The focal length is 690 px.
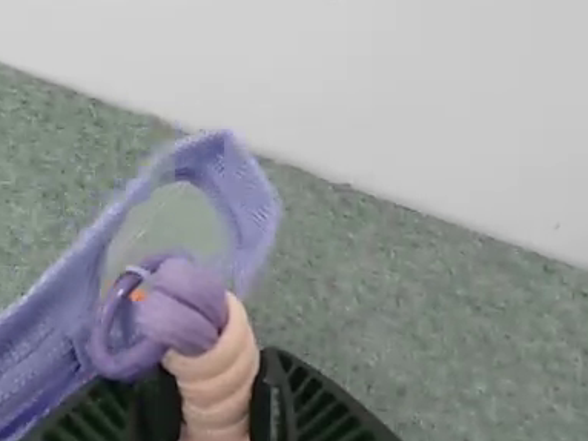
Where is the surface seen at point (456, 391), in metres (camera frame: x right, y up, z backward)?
(0.099, -0.104, -0.426)

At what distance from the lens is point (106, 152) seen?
0.43 meters

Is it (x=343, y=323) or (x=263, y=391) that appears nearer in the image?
(x=263, y=391)

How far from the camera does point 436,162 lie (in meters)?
0.48

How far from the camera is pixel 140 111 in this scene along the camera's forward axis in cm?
46.2

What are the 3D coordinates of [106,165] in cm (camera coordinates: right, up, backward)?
(-11.6, 3.4, -42.5)

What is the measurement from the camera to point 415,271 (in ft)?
1.55

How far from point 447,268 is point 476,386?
0.09 m

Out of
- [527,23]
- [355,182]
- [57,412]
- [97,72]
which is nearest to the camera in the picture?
[57,412]

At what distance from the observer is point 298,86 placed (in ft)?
1.46

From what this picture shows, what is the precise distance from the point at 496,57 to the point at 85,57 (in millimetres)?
255

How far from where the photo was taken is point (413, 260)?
0.48m

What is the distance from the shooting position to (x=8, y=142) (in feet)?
1.33

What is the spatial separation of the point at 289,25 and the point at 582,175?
0.744 ft

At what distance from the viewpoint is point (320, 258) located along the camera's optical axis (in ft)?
1.46

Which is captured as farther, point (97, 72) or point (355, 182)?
point (355, 182)

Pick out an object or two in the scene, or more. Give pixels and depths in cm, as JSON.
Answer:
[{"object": "pink coil", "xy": [212, 389], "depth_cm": 10.9}]

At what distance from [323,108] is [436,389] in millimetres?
191
